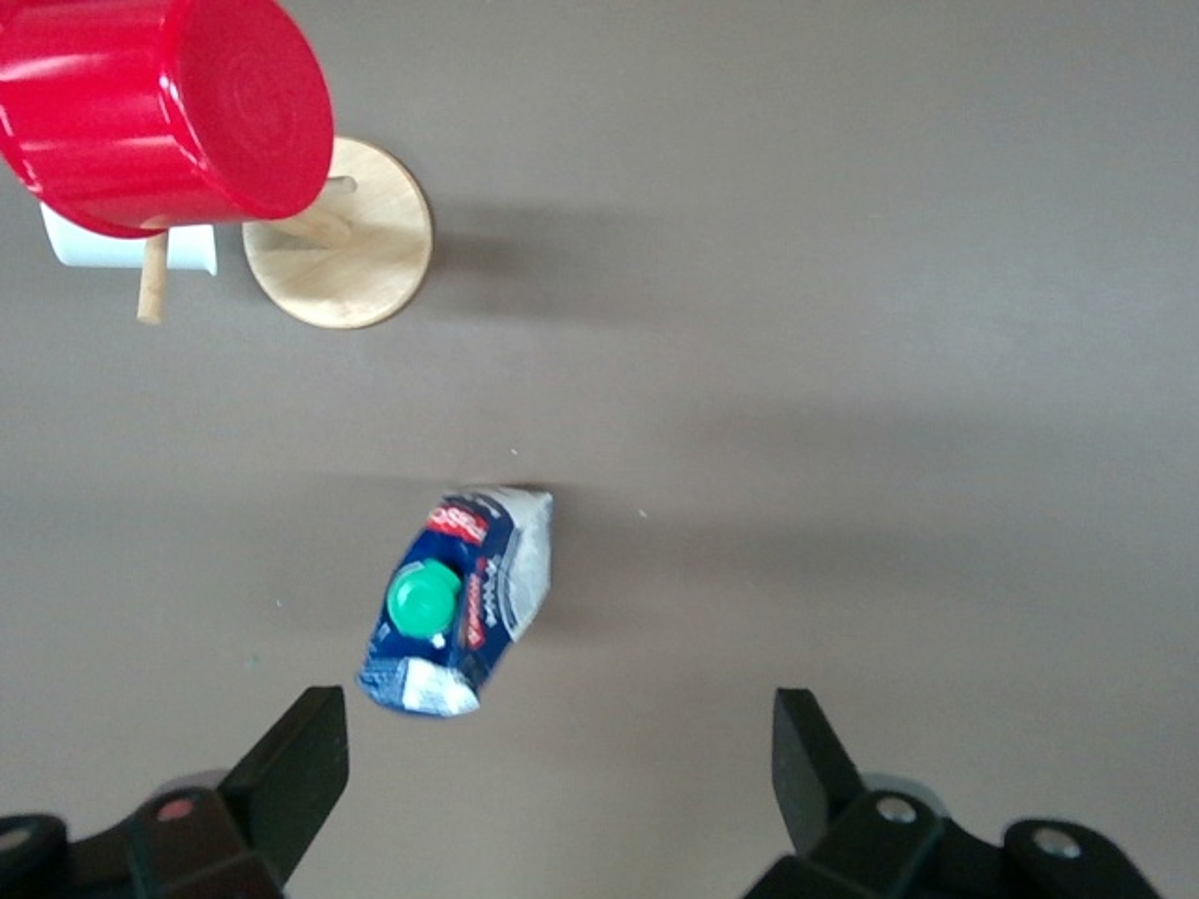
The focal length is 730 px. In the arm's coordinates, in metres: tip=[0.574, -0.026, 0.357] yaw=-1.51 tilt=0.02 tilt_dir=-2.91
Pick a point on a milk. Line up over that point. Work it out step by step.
Milk: pixel (458, 598)
Where the gripper would land: (589, 488)
Gap right in the picture ≈ -0.058 m
Gap up in the picture ≈ -0.021 m
Picture right, in the arm's axes = (cos(yaw), sin(yaw)) = (cos(-1.51), sin(-1.51)) = (0.061, -0.998)
Picture up, in the arm's axes = (-sin(yaw), cos(yaw)) = (0.998, 0.061)
Move = gap right * picture right + gap up * picture up = -0.058 * (0.061, -0.998) + (-0.021) * (0.998, 0.061) = (-0.024, 0.057) m
Target = tip + move = (0.574, -0.026) + (-0.024, 0.057) = (0.550, 0.031) m
Distance to move = sqrt((-0.024)^2 + 0.057^2) = 0.062 m
Lined up already (within 0.02 m)? 0.062 >= 0.02, so no
